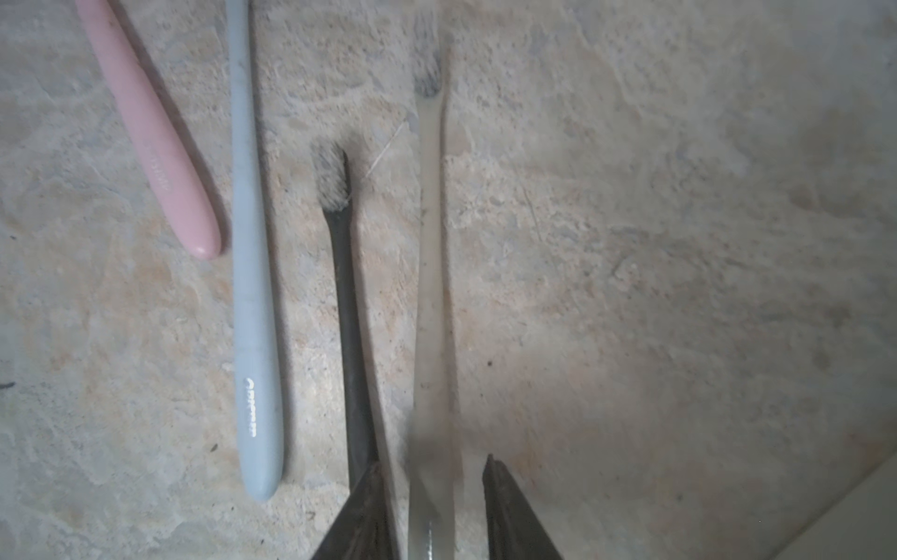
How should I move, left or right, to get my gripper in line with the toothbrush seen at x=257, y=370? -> left
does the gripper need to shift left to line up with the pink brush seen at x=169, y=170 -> yes
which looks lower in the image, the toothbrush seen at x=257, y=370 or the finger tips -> the finger tips
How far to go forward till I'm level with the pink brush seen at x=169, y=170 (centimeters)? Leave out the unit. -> 5.8
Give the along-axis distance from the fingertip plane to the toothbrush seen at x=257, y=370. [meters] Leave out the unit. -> 0.026
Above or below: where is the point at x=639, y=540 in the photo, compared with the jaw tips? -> below
